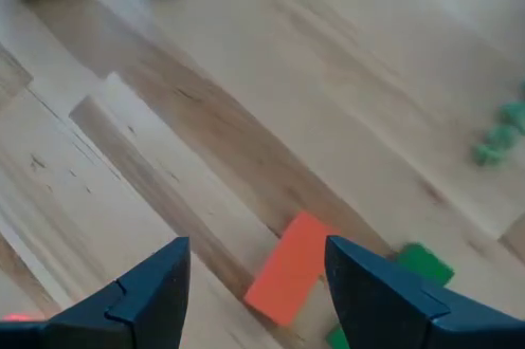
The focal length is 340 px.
If a scanner moves across this frame left to right, which of the green block at (423, 265) or the red-orange bar at (288, 268) gets scanned earlier?
Answer:
the red-orange bar
If the arm slides the red-orange bar at (288, 268) to the right in the image, does that move it toward or away from the green block at (423, 265)?
Answer:
toward
